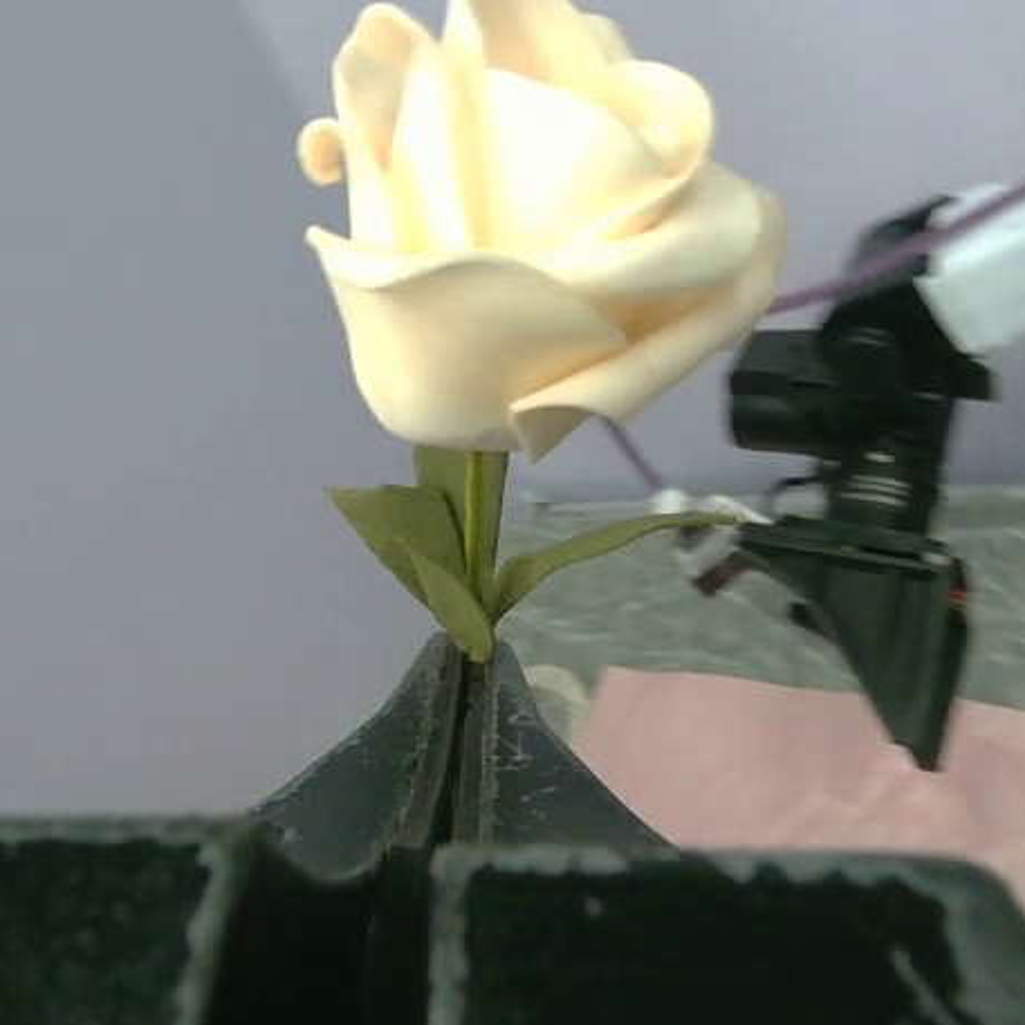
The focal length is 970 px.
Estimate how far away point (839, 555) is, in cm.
46.3
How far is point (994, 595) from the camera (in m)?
0.747
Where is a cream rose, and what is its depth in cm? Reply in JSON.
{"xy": [555, 263], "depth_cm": 8.4}
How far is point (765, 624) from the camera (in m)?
0.817
